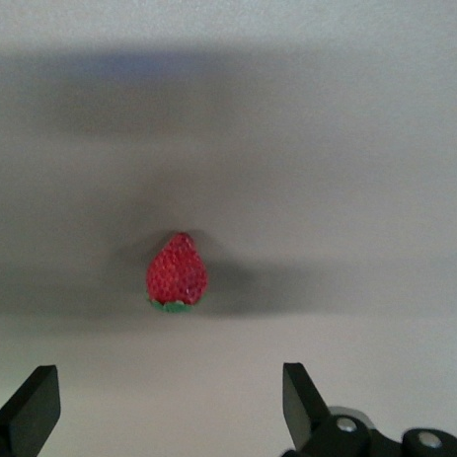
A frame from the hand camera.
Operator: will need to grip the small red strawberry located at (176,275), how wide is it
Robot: ~31mm
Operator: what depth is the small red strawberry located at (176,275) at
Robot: ~171mm
